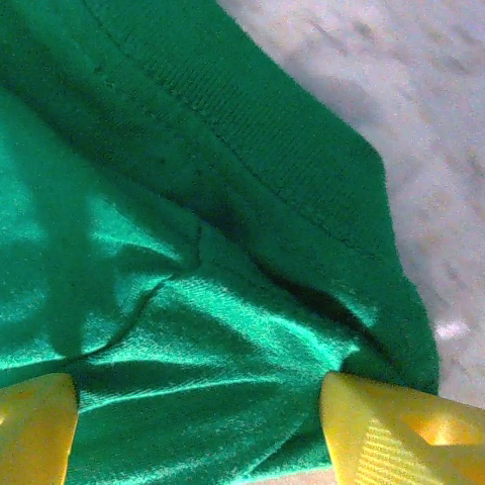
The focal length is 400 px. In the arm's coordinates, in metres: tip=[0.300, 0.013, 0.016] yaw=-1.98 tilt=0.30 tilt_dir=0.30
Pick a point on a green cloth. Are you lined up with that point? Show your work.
Green cloth: at (114, 202)
Spot straight below the gripper: (200, 390)
Gap right in the picture ~ -0.016 m
Gap up in the picture ~ 0.045 m
Picture right, in the arm's axes = (cos(yaw), sin(yaw)) = (cos(-1.98), sin(-1.98)) = (-0.398, -0.917)
Picture up, in the arm's axes = (-sin(yaw), cos(yaw)) = (0.917, -0.398)
Move = gap right * picture right + gap up * picture up = -0.016 * (-0.398, -0.917) + 0.045 * (0.917, -0.398) = (0.048, -0.003) m
Target = tip + move = (0.300, 0.013) + (0.048, -0.003) = (0.348, 0.010) m
Length of the move = sqrt(0.048**2 + (-0.003)**2) = 0.048 m
Lined up (within 0.02 m)? 0.048 >= 0.02, so no
